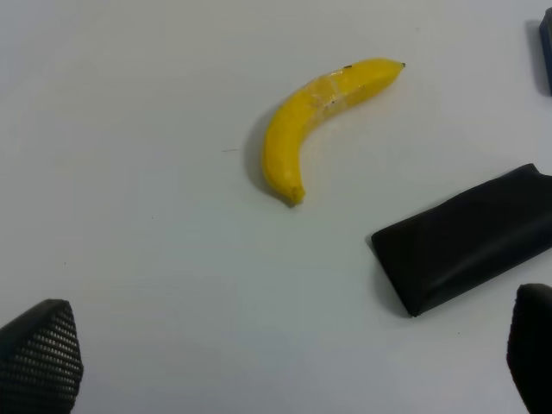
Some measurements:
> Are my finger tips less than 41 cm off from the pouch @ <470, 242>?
yes
